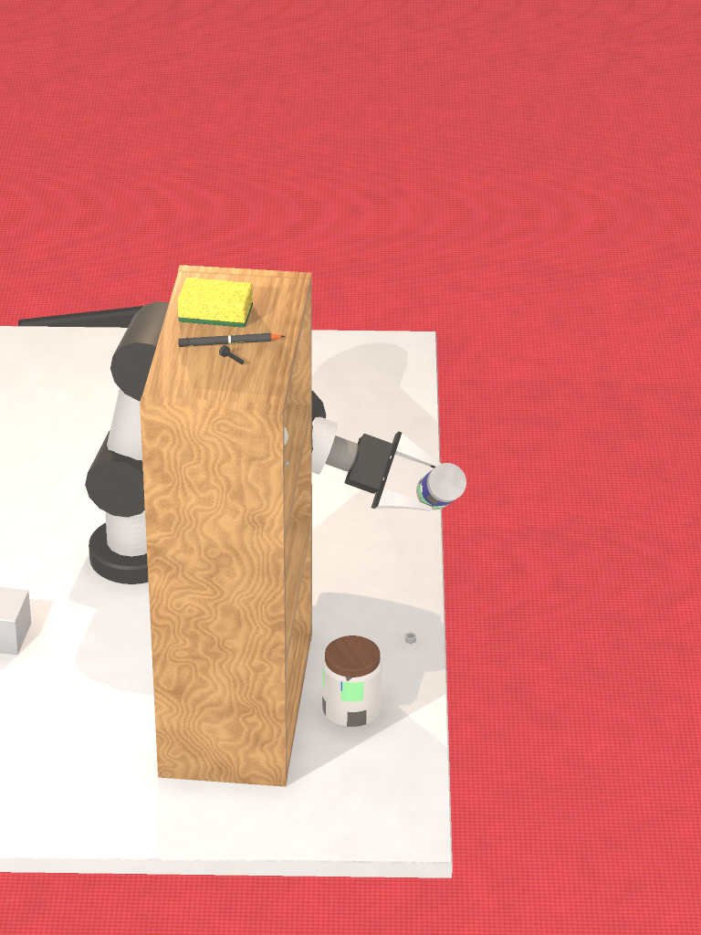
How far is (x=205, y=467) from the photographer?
3248 millimetres

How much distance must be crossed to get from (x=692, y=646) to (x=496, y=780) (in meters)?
0.58

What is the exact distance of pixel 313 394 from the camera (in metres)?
3.75

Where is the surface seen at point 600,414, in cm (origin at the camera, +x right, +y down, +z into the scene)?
(57.7, -12.1, 593.3)

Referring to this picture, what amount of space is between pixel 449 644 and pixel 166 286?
5.003 ft

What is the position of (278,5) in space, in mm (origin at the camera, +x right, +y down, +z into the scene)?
(-214, -1378, 7656)

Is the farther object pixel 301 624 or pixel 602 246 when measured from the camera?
pixel 602 246

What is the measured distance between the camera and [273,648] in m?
3.41

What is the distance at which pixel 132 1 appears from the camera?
7.67 metres

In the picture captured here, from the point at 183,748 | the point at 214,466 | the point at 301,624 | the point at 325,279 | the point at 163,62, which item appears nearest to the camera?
the point at 214,466

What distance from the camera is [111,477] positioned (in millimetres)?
3812

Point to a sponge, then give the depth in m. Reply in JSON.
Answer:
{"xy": [215, 302], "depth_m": 3.326}

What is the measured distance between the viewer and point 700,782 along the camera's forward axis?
493.1 cm

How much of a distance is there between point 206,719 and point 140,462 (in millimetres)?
481

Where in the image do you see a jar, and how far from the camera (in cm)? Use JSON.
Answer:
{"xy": [351, 681], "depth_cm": 360.1}

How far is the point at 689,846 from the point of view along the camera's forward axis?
15.717ft

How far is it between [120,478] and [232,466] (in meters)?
0.60

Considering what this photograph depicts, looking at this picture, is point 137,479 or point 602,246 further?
point 602,246

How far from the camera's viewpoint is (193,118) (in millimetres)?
7079
